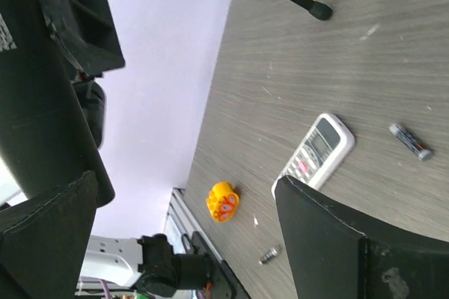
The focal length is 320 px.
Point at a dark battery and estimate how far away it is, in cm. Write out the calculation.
Position in the image: (403, 134)
Opposite edges: (390, 125), (429, 158)
Span in the image = √((429 − 390)² + (158 − 125)²) = 51 px
Physical span ≈ 4.2 cm
Distance from the camera = focal length × physical span ÷ span in the image = 320 × 4.2 ÷ 51 = 26.4 cm
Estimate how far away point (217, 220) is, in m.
0.55
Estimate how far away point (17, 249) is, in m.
0.08
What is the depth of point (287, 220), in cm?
13.1
